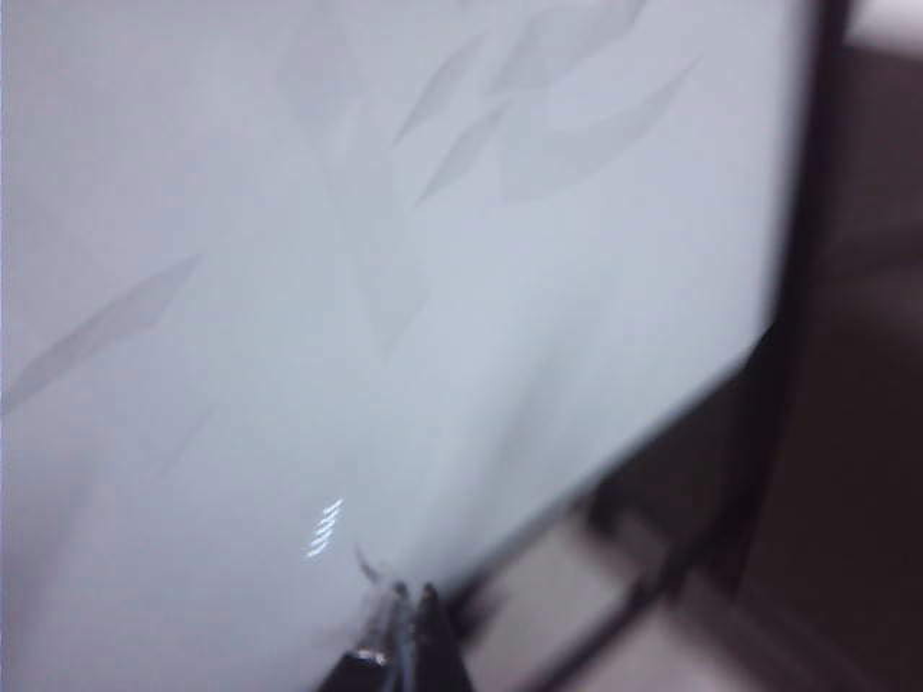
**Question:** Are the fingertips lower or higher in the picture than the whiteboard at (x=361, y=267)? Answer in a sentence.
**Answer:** In the picture, the fingertips appear lower than the whiteboard at (x=361, y=267).

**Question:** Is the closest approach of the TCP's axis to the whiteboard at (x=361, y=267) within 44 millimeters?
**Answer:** Yep

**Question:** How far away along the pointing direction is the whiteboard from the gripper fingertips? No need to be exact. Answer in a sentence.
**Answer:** The whiteboard is 151 millimeters ahead.

